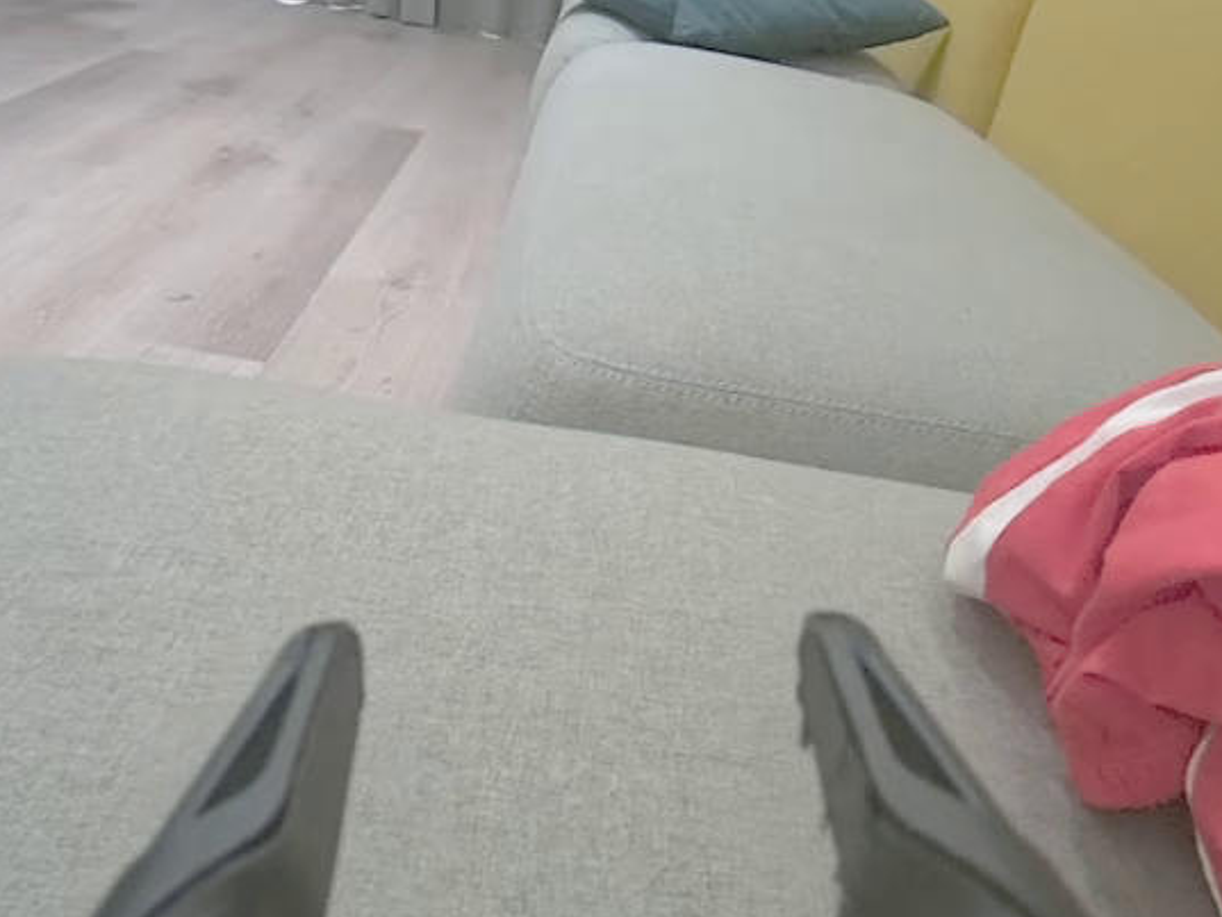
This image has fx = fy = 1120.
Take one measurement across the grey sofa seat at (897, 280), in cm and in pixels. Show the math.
Real size ≈ 52.5 cm
Edges: (508, 219), (1216, 331)
Size in the image = √((1216 − 508)² + (331 − 219)²) = 717 px
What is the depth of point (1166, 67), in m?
1.087
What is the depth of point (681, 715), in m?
0.299
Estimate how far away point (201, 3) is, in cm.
314.2
